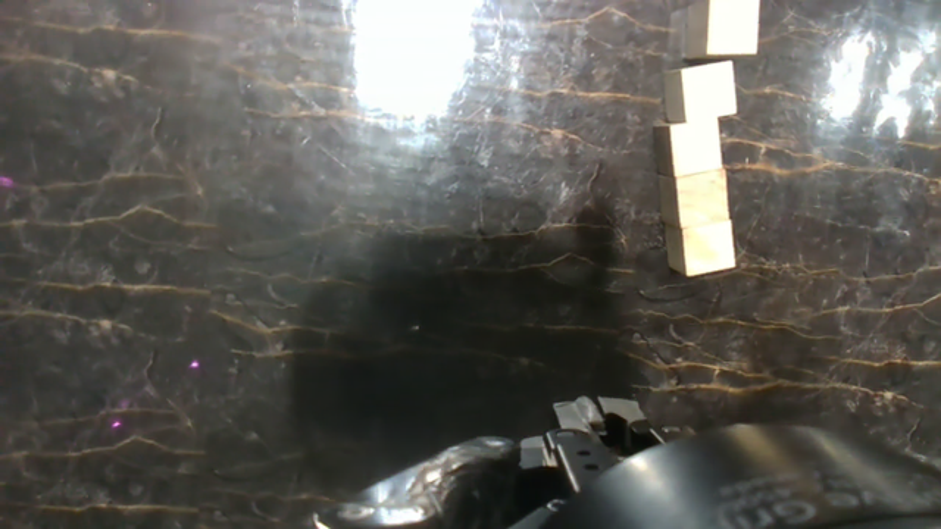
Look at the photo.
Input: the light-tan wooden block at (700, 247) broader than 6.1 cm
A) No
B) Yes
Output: A)
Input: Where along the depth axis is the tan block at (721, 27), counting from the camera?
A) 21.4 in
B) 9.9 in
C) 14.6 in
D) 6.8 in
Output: C)
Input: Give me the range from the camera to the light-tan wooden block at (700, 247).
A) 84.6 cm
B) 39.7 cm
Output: B)
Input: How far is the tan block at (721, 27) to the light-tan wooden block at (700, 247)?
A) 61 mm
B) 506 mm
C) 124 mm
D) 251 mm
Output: C)
